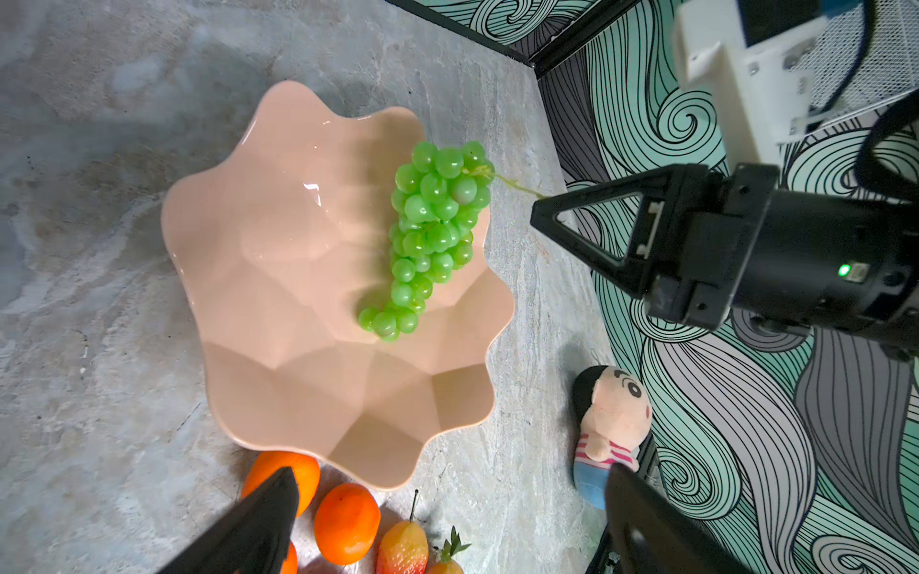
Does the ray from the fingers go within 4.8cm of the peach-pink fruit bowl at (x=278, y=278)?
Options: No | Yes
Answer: No
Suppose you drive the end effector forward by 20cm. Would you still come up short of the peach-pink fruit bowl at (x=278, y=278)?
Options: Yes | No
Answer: No
